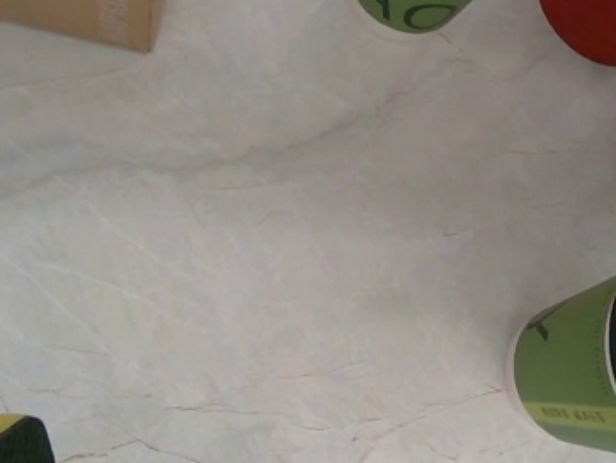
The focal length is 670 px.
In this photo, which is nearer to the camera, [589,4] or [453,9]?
[453,9]

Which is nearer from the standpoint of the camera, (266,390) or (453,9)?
(266,390)

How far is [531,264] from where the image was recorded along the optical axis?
346 mm

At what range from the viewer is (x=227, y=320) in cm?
30.2

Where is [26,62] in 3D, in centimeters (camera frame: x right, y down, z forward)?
(-12.6, -7.7, 31.0)

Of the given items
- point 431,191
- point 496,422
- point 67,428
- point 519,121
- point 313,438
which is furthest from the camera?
point 519,121

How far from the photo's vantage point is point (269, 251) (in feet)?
1.032

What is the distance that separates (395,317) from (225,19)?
0.172 metres

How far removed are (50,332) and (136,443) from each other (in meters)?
0.057

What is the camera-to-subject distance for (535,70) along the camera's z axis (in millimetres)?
380

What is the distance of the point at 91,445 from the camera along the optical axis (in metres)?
0.277

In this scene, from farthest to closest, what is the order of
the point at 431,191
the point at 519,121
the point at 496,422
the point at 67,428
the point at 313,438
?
the point at 519,121 → the point at 431,191 → the point at 496,422 → the point at 313,438 → the point at 67,428

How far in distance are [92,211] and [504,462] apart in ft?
0.727

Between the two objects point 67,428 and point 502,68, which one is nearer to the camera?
point 67,428

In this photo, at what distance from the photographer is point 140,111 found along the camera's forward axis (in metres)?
0.317

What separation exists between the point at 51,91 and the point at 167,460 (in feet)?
0.554

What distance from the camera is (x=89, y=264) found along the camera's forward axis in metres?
0.294

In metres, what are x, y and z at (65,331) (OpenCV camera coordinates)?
(-0.098, 0.040, 0.286)

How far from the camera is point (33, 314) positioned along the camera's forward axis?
0.284m

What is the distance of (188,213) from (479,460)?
177 millimetres

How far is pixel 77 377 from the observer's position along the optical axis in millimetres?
283

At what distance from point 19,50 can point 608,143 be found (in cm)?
31.7

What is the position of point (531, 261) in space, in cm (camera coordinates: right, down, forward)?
(11.9, 1.6, 34.7)
